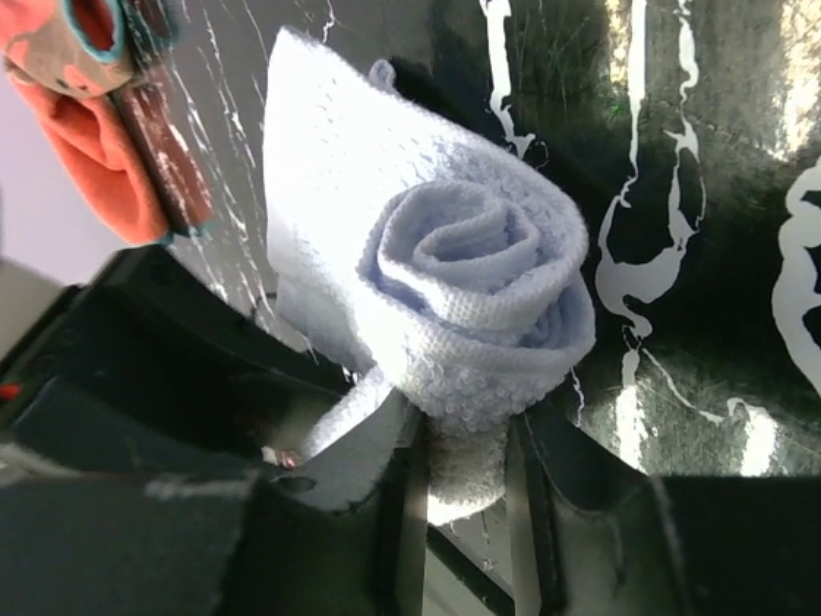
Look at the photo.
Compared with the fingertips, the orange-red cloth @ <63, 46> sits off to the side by twenty-nine centimetres left.
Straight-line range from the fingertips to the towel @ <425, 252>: five centimetres.
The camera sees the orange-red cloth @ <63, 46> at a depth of forty-one centimetres.
